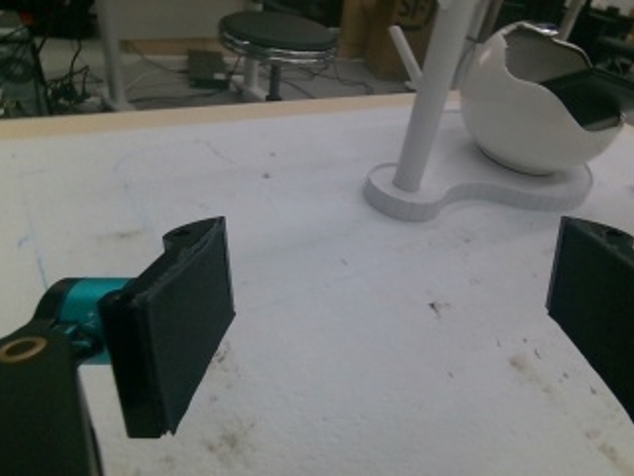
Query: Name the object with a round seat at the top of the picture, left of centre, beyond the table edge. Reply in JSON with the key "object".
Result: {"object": "stool"}
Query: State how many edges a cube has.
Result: 12 edges
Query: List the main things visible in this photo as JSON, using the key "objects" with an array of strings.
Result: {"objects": ["gripper fingers", "white table", "white rounded container with a jagged rim", "white stand with an upright post", "stool", "cardboard box", "cables"]}
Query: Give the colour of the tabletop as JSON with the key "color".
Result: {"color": "white"}
Query: Depth to the bowl at <528, 110>, please. Measure in mm. Number only.
Result: 309
